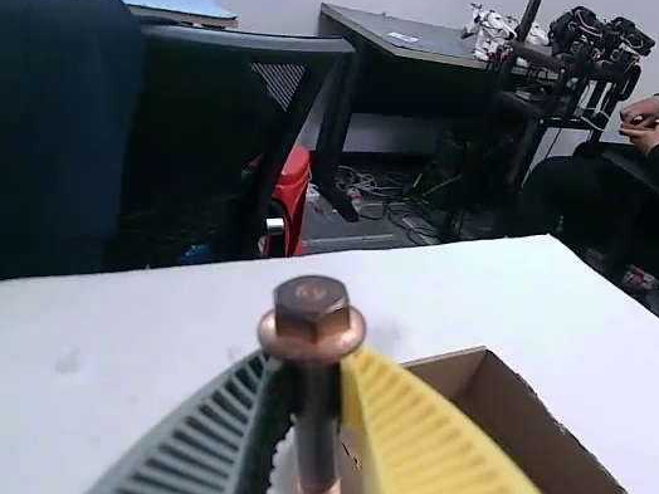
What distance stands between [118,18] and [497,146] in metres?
1.823

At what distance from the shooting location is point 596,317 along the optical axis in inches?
25.32

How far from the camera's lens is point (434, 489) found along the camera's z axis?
8.1 cm

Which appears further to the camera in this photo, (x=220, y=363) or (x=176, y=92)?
(x=176, y=92)

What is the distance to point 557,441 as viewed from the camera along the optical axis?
386 mm

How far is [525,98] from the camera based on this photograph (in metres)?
1.846

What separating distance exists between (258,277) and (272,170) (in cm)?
20.2

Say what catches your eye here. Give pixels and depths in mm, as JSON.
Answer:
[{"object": "copper bolt", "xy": [313, 361], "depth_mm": 115}]

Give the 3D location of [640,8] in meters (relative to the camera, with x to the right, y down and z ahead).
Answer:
(1.208, -0.927, 2.162)

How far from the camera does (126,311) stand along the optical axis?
1.522 feet

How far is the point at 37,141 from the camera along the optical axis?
1.464 feet

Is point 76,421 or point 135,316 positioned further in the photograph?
point 135,316

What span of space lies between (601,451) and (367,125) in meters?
1.992

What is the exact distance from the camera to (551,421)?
392 mm

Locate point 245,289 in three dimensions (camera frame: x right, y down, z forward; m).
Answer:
(-0.075, 0.038, 0.512)

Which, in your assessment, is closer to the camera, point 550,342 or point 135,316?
point 135,316

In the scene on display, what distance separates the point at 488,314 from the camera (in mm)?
591

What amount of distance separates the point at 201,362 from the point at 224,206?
0.316 metres
